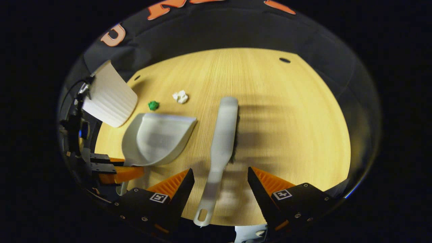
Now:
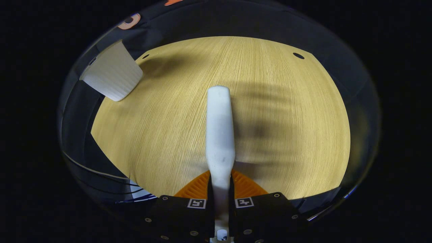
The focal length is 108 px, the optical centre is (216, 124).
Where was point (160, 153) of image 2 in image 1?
[210, 92]
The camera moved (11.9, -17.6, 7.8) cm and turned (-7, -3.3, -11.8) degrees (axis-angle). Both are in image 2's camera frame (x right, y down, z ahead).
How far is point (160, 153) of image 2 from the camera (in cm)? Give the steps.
Match in image 1: (210, 92)
Lens distortion: too large to triangulate
Estimated depth ≈ 16.4 cm
